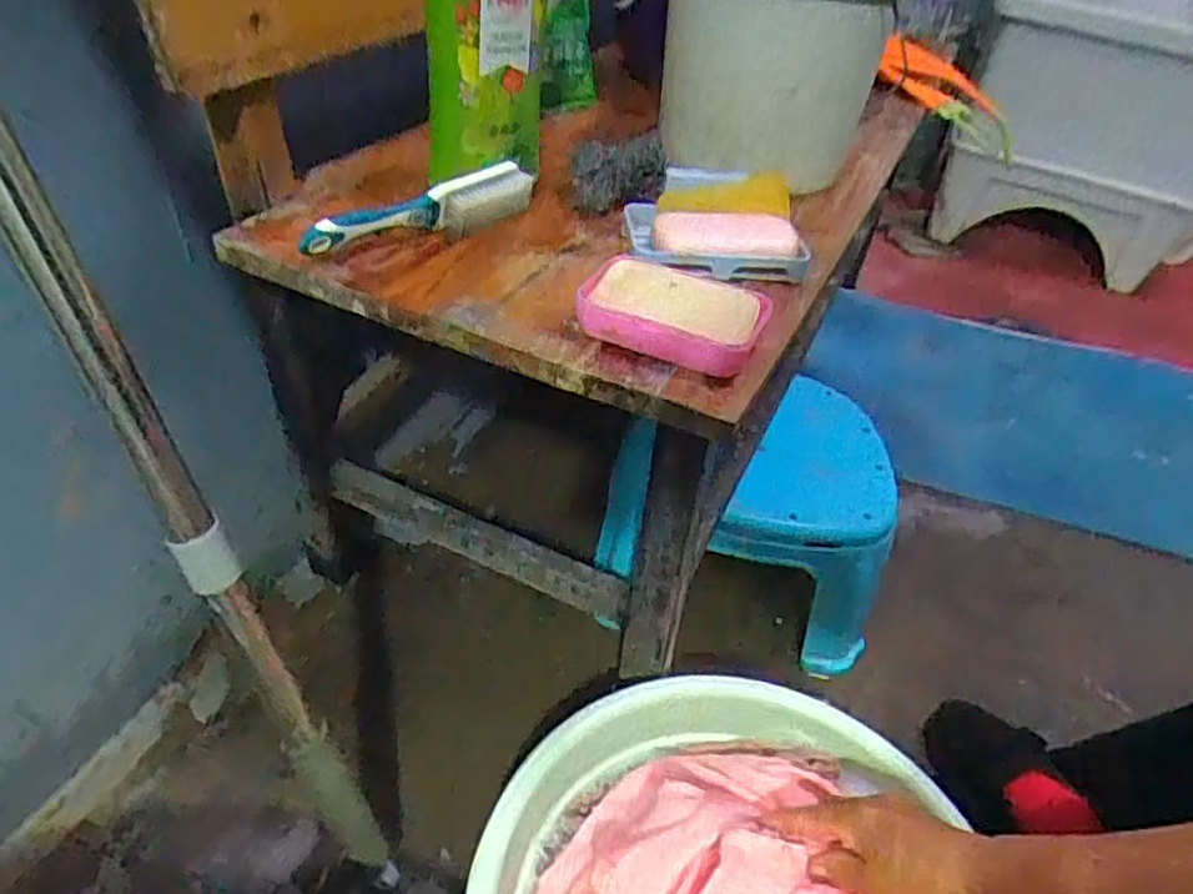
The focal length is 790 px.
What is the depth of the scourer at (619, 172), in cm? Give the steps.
Opposite edges: (571, 168), (666, 168)
Real size across the view ≈ 7.5 cm
Size in the image = 666 - 571 = 95 px
Depth = focal length * real size / size in the image = 790 * 7.5 / 95 = 62.4 cm
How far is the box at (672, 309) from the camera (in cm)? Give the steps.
Opposite edges: (580, 287), (756, 344)
Real size across the view ≈ 11.3 cm
Size in the image = sqrt((756 - 580)^2 + (344 - 287)^2) = 185 px
Depth = focal length * real size / size in the image = 790 * 11.3 / 185 = 48.3 cm
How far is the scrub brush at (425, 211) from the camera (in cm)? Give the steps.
Opposite edges: (300, 253), (536, 178)
Real size across the view ≈ 16.9 cm
Size in the image = sqrt((536 - 300)^2 + (253 - 178)^2) = 248 px
Depth = focal length * real size / size in the image = 790 * 16.9 / 248 = 53.8 cm
